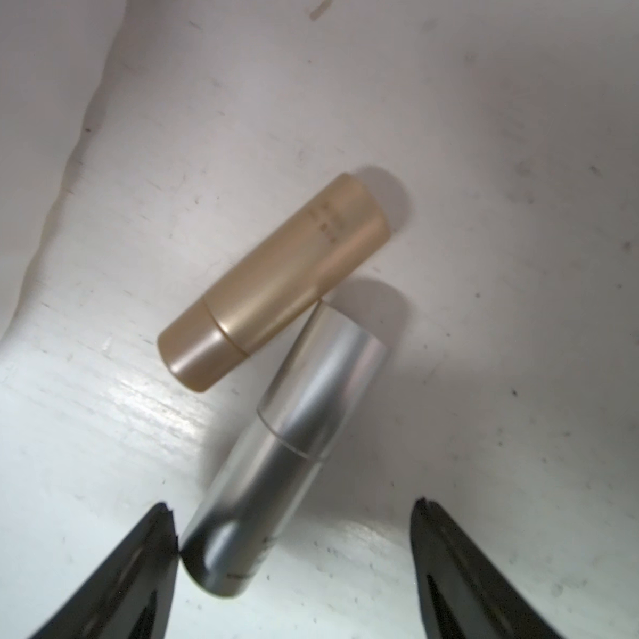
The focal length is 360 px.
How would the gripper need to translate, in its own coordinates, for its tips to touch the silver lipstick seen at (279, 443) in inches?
0.2 in left; 0.9 in up; 0.1 in forward
